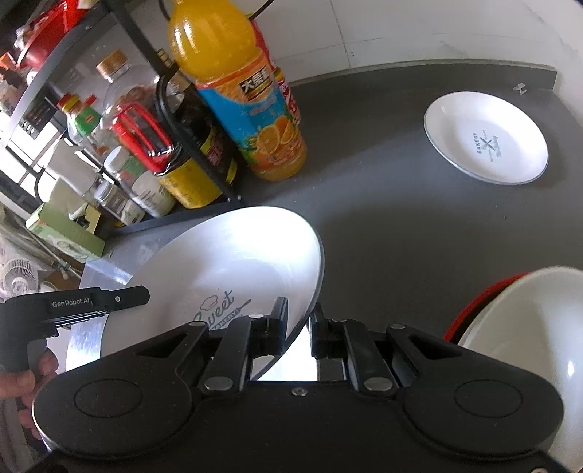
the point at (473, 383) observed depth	4.9 centimeters.
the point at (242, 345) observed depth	7.3 centimeters.
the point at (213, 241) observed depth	21.2 centimeters.
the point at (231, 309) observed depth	18.5 centimeters.
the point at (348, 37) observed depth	32.6 centimeters.
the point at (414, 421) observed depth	4.1 centimeters.
